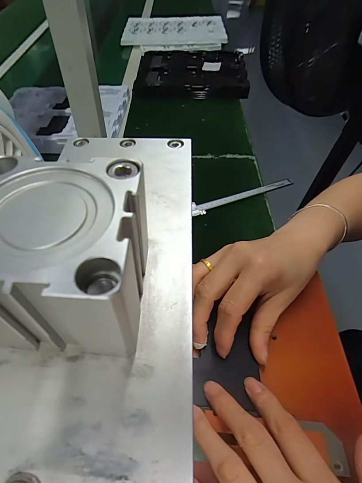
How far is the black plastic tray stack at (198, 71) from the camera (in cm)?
81.0
